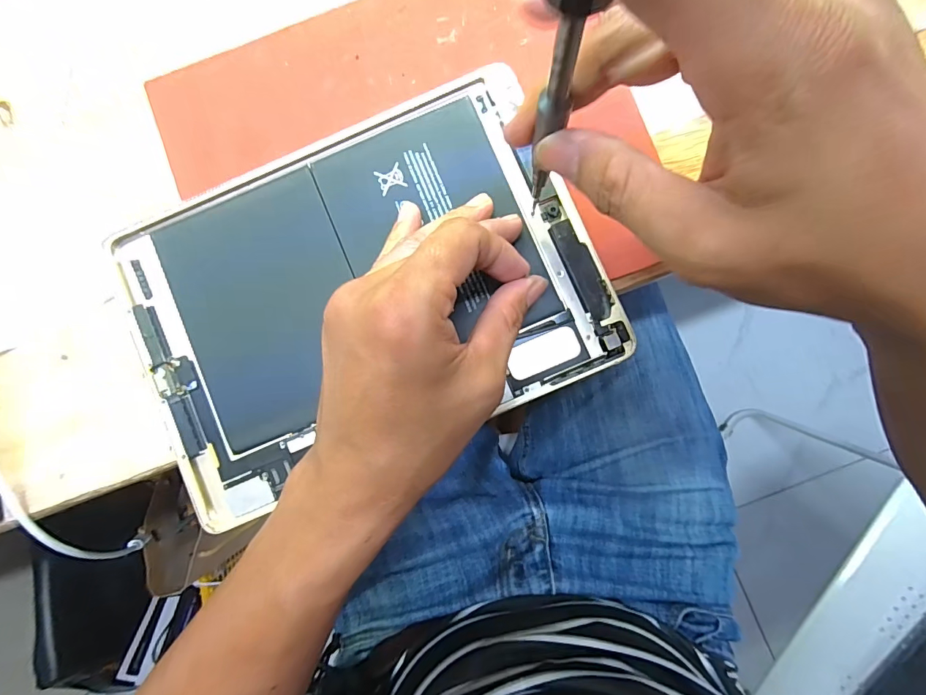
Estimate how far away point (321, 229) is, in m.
0.212
